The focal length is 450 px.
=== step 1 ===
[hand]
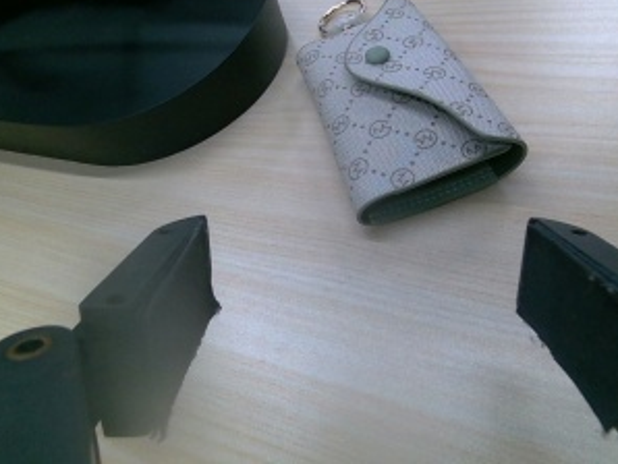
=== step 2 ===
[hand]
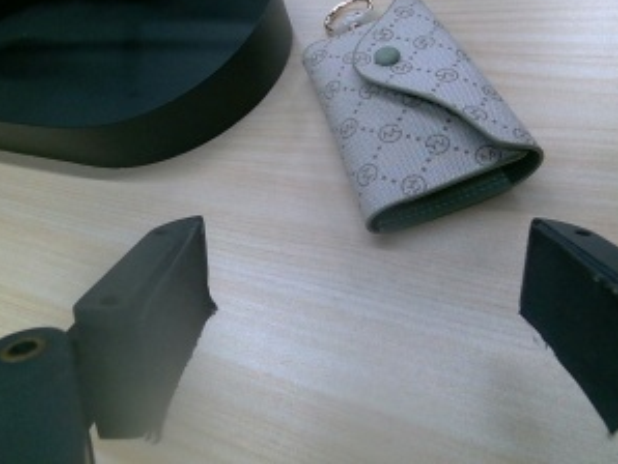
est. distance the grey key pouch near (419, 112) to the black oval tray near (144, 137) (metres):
0.124
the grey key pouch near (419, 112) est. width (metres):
0.060
